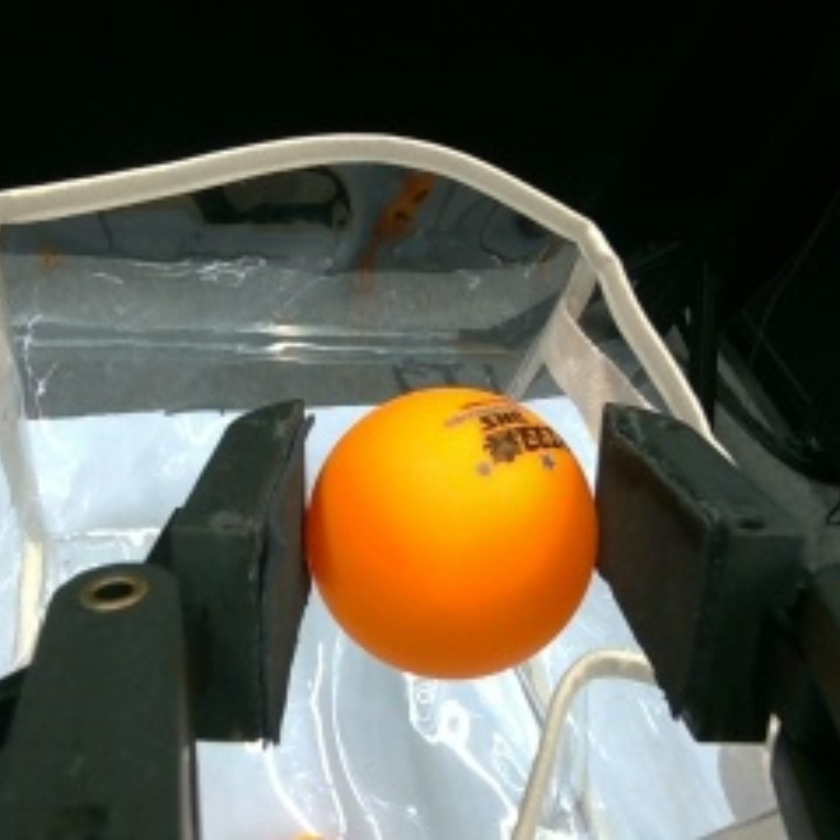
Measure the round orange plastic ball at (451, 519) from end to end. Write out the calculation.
True size ≈ 3.3 cm
Endpoints: (451, 386), (451, 680)
Size in the image = 680 - 386 = 294 px
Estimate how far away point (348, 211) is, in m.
0.305
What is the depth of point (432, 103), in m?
1.239
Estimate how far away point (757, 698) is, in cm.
7.3
